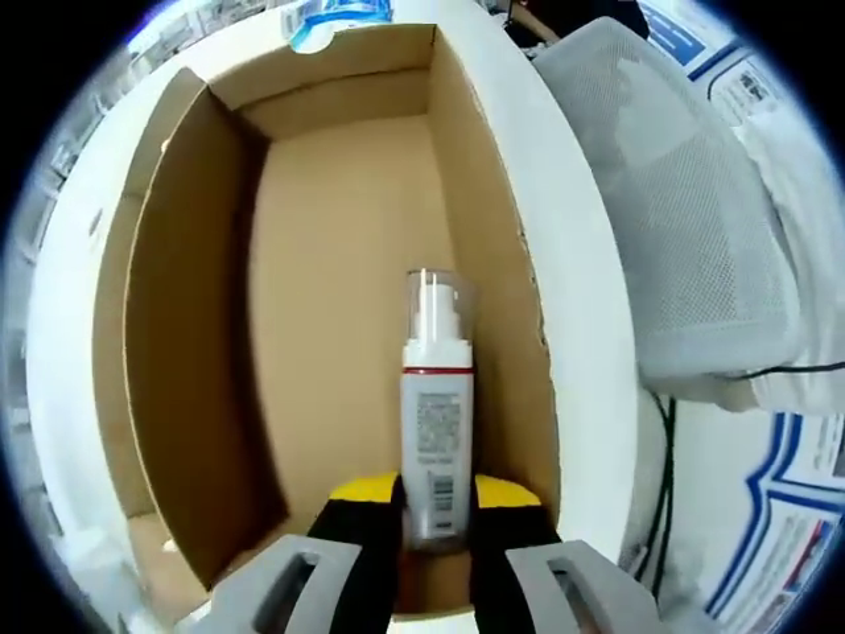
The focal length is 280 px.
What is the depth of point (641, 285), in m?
0.195
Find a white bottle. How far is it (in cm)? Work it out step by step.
Pixel: (439, 349)
Edges: (401, 408), (471, 410)
Span in pixels = sqrt((471 - 401)**2 + (410 - 408)**2) = 70 px
Real span ~ 2.5 cm
Distance from the camera = focal length * real span / span in pixels = 280 * 2.5 / 70 = 10.0 cm
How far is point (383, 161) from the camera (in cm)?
15.9
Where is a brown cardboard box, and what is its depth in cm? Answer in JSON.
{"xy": [321, 175], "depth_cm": 15.3}
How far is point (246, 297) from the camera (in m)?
0.141
